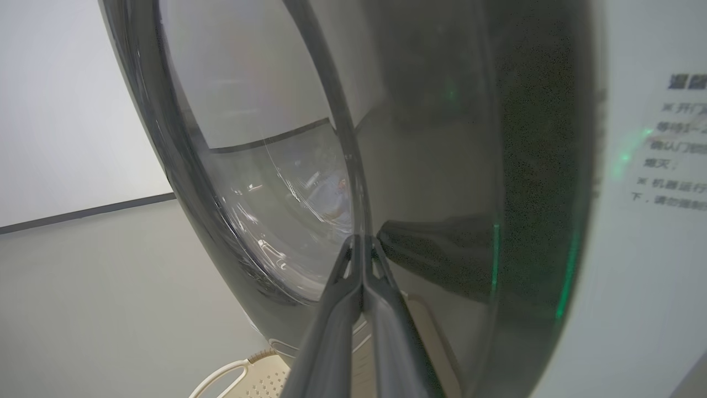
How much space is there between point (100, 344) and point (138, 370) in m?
0.171

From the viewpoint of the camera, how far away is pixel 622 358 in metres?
0.100

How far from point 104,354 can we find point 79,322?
0.200 meters

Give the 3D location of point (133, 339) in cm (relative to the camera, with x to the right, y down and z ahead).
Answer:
(-51.7, 33.1, 61.1)

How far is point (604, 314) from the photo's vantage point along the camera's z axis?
98mm

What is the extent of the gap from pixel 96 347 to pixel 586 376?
0.901 m

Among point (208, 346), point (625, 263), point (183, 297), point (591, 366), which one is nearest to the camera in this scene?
point (625, 263)

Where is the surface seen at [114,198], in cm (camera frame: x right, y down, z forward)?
(-106.4, 0.2, 116.6)

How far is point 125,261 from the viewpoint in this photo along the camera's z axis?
0.918m

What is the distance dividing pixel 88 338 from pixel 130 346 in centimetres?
15.1

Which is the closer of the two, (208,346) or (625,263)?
(625,263)

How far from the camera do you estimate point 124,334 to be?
0.628 metres

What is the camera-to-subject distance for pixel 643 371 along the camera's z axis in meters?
0.096

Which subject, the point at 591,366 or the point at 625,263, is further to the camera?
the point at 591,366

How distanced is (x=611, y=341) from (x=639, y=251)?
0.139ft

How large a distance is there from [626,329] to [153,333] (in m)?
0.827

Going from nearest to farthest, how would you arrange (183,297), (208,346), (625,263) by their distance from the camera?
(625,263), (208,346), (183,297)

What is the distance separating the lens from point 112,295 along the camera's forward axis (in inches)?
30.21

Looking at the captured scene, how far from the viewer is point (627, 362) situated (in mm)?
99

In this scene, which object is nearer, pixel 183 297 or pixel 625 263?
pixel 625 263

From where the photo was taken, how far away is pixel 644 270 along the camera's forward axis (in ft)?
0.278

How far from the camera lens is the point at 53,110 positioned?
957 mm

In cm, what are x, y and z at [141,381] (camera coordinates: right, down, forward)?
(-42.2, 36.5, 51.3)
